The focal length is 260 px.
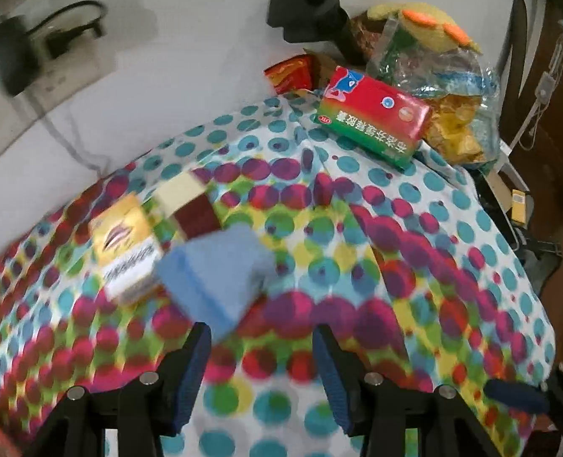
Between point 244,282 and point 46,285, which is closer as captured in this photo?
point 244,282

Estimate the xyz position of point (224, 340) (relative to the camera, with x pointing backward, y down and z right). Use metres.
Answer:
(-0.158, 0.075, -0.038)

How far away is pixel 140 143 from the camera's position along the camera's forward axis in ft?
0.852

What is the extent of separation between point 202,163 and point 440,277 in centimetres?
24.7

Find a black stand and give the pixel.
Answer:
(307,6)

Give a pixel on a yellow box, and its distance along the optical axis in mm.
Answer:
(126,245), 166 mm

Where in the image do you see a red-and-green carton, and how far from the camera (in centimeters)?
[374, 115], 22.9 centimeters

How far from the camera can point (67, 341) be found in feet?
0.489

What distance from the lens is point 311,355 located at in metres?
0.153

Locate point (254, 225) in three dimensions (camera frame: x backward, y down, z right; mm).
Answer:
(-209, -3, -22)

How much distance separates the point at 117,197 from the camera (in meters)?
0.233

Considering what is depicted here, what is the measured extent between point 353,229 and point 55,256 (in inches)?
11.52

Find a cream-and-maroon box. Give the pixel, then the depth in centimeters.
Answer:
(190, 203), 14.7 centimeters

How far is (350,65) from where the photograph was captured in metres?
0.314

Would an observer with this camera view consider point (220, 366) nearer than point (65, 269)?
Yes

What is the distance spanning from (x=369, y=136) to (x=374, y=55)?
0.148 m

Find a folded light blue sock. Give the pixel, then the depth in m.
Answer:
[219,275], 0.145 m

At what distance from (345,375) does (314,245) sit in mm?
127

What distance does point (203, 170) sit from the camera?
0.811 feet

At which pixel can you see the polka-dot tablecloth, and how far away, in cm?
(349, 272), 18.0 cm

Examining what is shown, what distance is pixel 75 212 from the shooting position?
0.222m

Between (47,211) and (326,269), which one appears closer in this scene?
(326,269)

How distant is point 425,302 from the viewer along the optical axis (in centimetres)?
17.0
